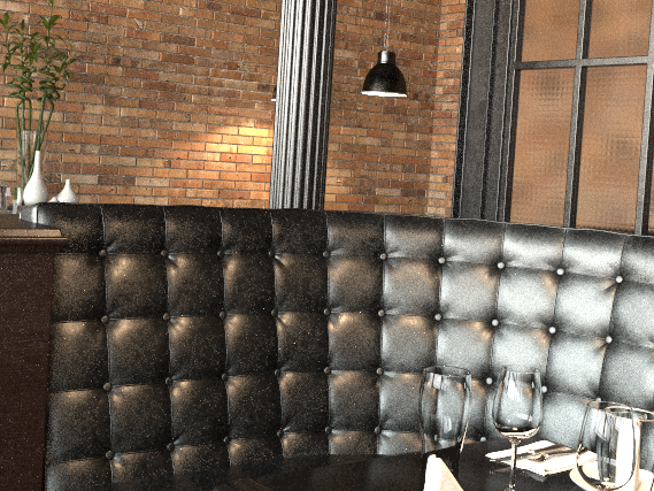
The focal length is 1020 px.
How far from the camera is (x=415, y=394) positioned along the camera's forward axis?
3081 millimetres

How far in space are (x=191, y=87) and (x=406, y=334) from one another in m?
5.04

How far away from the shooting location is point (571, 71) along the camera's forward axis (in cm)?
366

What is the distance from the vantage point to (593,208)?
11.7 ft

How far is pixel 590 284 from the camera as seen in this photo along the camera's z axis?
2954 millimetres

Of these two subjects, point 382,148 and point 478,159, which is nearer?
point 478,159

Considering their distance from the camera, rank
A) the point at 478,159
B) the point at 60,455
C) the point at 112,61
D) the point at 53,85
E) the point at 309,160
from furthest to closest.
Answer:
the point at 112,61 → the point at 53,85 → the point at 478,159 → the point at 309,160 → the point at 60,455

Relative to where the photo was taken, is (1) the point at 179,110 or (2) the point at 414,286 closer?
(2) the point at 414,286

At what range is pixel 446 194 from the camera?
9.09 m

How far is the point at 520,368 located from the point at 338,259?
4.05 ft

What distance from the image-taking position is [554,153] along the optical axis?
373cm

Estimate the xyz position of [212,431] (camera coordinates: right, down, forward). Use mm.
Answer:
(-316, 512, 2839)

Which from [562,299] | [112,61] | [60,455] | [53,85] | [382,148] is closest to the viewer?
[60,455]

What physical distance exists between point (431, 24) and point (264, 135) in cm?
202

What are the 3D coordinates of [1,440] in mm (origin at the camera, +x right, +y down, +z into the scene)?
(-780, 468, 2477)

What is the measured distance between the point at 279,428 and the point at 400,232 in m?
0.69

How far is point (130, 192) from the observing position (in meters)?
7.56

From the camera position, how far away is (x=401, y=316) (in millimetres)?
3115

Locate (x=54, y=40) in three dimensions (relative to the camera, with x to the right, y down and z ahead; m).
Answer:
(-1.85, -1.39, 6.89)

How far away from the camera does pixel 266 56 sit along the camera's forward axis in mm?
8112

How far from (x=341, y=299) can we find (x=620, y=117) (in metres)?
1.20

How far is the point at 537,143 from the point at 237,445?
1667mm

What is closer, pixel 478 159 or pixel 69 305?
pixel 69 305
